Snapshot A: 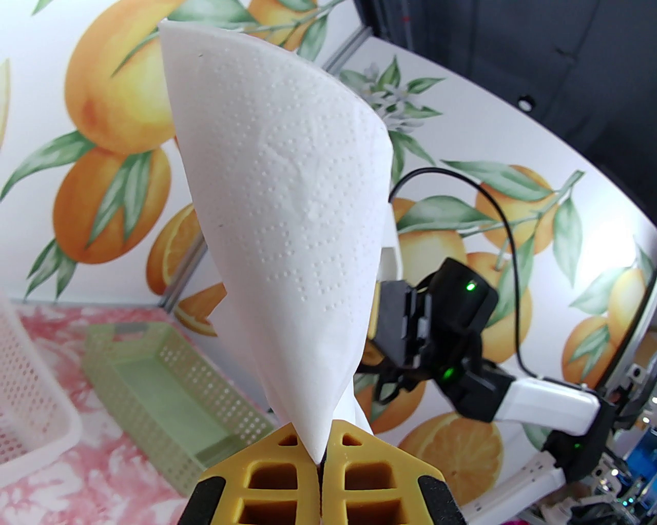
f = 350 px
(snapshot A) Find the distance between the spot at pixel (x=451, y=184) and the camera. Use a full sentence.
The z-distance from the camera to the spot at pixel (x=451, y=184) is 0.712 m.
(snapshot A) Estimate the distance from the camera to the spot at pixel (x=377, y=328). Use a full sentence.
Looking through the camera, the spot at pixel (x=377, y=328) is about 0.203 m away.
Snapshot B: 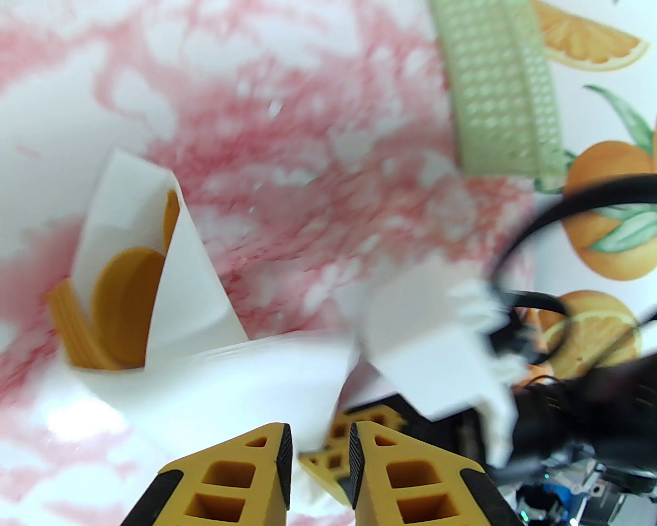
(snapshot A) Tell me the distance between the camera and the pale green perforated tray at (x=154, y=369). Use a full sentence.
Seen from the camera, the pale green perforated tray at (x=154, y=369) lies at a depth of 0.577 m.
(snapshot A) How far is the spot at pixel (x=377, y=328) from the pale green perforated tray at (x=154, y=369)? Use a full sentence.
The spot at pixel (x=377, y=328) and the pale green perforated tray at (x=154, y=369) are 0.535 m apart.
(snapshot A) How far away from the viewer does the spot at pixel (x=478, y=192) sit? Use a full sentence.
The spot at pixel (x=478, y=192) appears at a camera distance of 0.692 m.
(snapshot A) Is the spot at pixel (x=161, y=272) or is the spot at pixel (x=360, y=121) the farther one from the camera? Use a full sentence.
Comparing the spot at pixel (x=360, y=121) and the spot at pixel (x=161, y=272), the more distant object is the spot at pixel (x=161, y=272).
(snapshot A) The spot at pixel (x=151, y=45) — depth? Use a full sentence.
Seen from the camera, the spot at pixel (x=151, y=45) lies at a depth of 0.411 m.
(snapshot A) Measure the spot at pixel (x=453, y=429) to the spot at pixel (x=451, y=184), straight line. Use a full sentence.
Going straight from the spot at pixel (x=453, y=429) to the spot at pixel (x=451, y=184) covers 0.543 m.
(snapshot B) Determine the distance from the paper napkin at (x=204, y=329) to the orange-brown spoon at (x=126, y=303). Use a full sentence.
The 3D distance between the paper napkin at (x=204, y=329) and the orange-brown spoon at (x=126, y=303) comes to 0.034 m.
